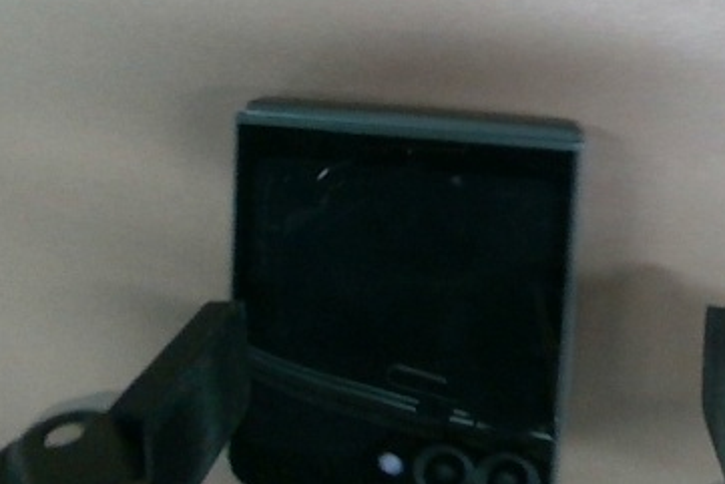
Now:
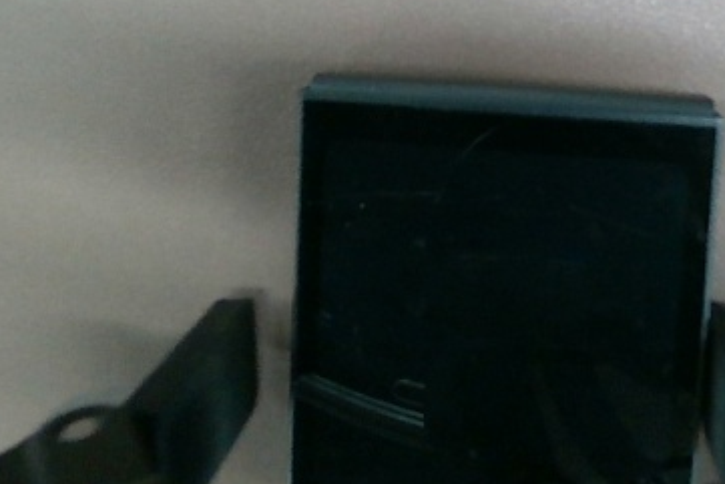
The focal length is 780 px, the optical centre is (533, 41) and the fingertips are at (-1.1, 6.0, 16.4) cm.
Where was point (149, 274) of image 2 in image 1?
[148, 241]
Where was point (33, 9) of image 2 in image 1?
[31, 3]
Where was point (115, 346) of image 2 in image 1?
[122, 303]
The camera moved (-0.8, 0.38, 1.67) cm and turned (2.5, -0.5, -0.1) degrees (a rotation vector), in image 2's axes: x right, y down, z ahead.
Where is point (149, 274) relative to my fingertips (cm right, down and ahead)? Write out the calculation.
In image 1: (148, 241)
Lens distortion: small
With the camera's turn undone = (148, 241) rotated by (-2.5, 0.5, 0.1) degrees = (151, 276)
Disparity in x = 151 - 149 = 2 px, too small to triangulate
Depth by eye ~ 15.3 cm
Right of the camera = (x - centre x) * depth / focal length = (149 - 533) * 15.3 / 780 = -7.5 cm
Down from the camera = (y - centre y) * depth / focal length = (274 - 41) * 15.3 / 780 = 4.6 cm
From the fingertips = (right, down, depth) - fingertips = (-7.5, 4.6, 15.3) - (-1.1, 6.0, 16.4) = (-6.4, -1.4, -1.1) cm
Is that point where the fingertips would close? no
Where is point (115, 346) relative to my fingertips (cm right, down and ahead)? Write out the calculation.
In image 1: (122, 303)
Lens distortion: small
With the camera's turn undone = (122, 303) rotated by (-2.5, 0.5, 0.1) degrees = (124, 339)
Disparity in x = 124 - 115 = 9 px, too small to triangulate
Depth by eye ~ 15.4 cm
Right of the camera ~ -8.4 cm
Down from the camera ~ 6.1 cm
From the fingertips = (right, down, depth) - fingertips = (-8.4, 6.1, 15.4) - (-1.1, 6.0, 16.4) = (-7.3, 0.1, -1.0) cm
Is that point where the fingertips would close? no
